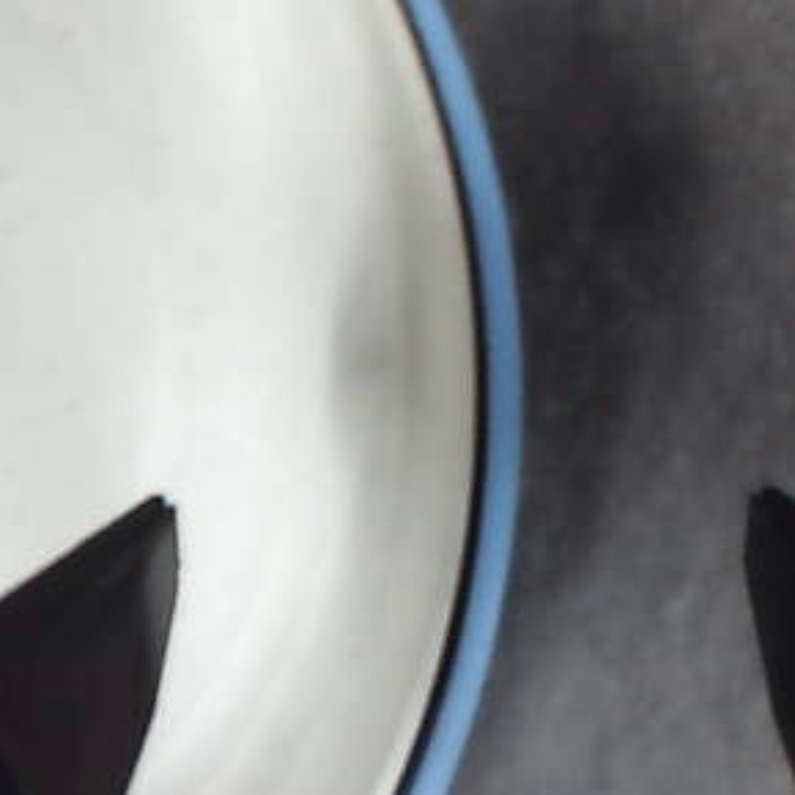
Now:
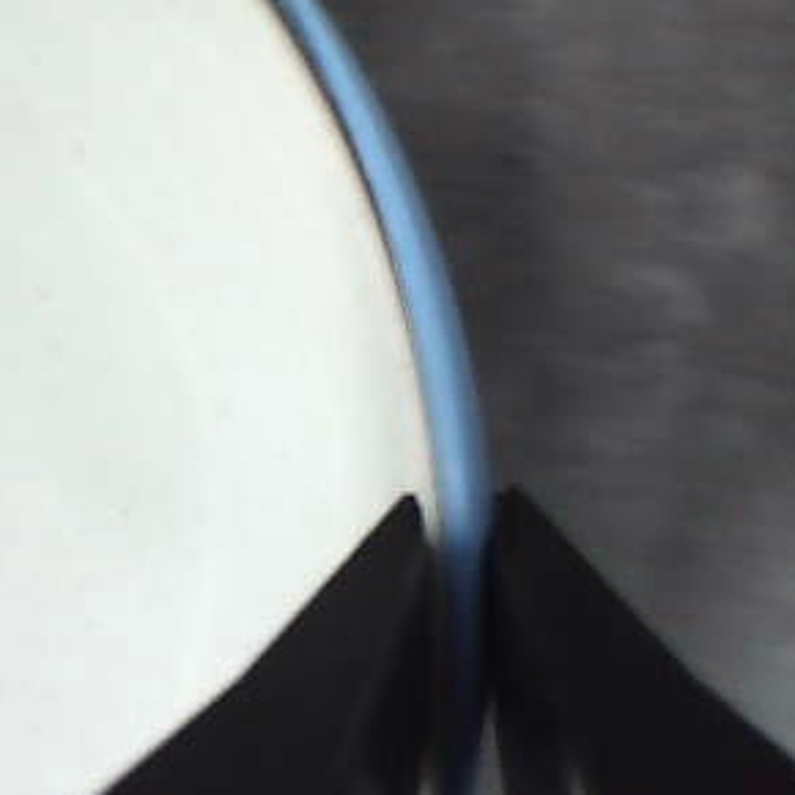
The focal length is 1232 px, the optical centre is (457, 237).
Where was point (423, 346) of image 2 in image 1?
moved
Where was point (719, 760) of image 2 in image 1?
on the gripper
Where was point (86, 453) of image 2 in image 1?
out of view
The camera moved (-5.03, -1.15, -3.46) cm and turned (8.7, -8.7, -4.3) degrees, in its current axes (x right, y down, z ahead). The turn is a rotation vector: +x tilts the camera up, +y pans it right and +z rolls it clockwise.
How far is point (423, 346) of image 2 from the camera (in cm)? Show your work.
Match in image 1: it moved, so can't triangulate
Depth by eye ≈ 11.4 cm
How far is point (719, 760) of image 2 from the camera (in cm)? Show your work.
Match in image 1: it moves with the camera, so can't triangulate
Depth by eye ≈ 7.5 cm
